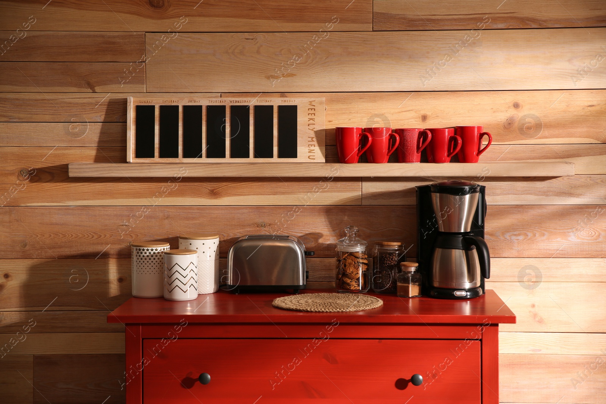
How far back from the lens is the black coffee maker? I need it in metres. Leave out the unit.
1.81
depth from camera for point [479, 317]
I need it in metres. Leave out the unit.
1.64
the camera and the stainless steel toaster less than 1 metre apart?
No.
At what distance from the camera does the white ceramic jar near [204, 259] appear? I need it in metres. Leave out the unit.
1.89
